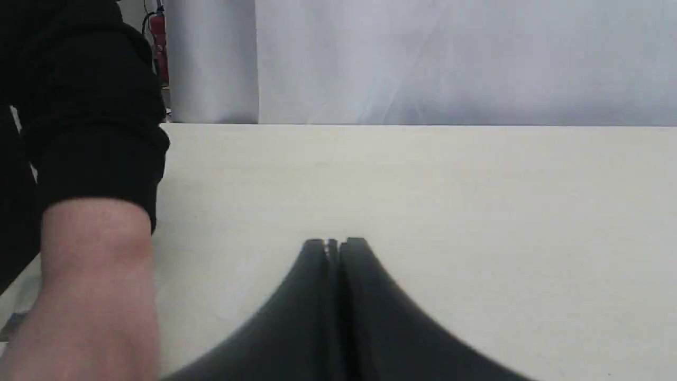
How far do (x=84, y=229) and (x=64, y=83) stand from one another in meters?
0.128

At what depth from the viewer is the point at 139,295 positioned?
350 millimetres

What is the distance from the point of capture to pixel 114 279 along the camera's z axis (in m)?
0.344

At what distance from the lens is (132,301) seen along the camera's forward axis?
0.341 m

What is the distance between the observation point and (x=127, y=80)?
43.8cm

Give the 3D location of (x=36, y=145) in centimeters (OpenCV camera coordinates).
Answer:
(-21.2, -3.2, 41.2)

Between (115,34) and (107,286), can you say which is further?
(115,34)

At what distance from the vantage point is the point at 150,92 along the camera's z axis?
1.483 feet

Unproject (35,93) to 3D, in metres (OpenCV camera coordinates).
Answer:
(-0.224, -0.072, 0.433)

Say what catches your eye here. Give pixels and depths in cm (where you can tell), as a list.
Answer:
- red extinguisher (161, 47)
- black sleeve cuff (94, 158): 38.8 cm

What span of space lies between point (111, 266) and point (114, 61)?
0.178m

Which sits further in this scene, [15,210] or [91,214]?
[15,210]

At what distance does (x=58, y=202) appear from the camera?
0.367m

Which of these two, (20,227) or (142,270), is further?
(20,227)

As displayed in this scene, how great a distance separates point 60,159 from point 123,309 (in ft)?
0.394

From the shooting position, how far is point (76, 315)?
31.2cm

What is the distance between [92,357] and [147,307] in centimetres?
5.7

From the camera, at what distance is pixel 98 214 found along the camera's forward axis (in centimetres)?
36.7
